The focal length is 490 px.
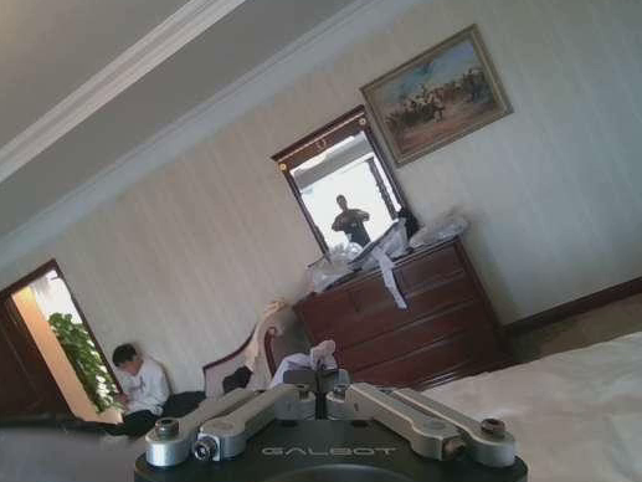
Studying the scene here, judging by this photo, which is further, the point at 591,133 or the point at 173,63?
the point at 591,133

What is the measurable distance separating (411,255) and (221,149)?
172.5 centimetres

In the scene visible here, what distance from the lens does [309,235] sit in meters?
3.734

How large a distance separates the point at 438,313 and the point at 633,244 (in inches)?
52.45

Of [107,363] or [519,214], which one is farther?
[107,363]

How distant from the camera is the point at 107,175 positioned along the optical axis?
4098 millimetres

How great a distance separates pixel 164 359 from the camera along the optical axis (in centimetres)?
425.8

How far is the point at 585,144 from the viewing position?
319.6 centimetres

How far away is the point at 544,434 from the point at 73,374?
490.4 centimetres

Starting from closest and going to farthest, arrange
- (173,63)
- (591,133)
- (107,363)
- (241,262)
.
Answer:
(173,63) → (591,133) → (241,262) → (107,363)

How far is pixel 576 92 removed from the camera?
3163 millimetres

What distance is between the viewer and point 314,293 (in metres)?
3.307

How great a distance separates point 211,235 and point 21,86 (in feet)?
5.728

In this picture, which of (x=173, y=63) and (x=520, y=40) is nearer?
(x=173, y=63)

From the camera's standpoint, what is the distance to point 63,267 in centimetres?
439.0

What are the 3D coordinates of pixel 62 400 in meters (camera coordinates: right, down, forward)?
(-2.656, 1.642, 4.735)

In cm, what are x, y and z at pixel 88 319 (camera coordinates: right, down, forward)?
(-219.1, 74.4, 440.9)

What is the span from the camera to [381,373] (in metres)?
3.236

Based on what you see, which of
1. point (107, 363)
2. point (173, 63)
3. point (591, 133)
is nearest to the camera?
point (173, 63)

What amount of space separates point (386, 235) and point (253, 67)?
1.557 metres

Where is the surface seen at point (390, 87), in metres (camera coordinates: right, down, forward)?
(0.470, -1.046, 3.411)

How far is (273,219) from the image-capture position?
378.8 cm

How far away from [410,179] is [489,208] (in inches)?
22.37
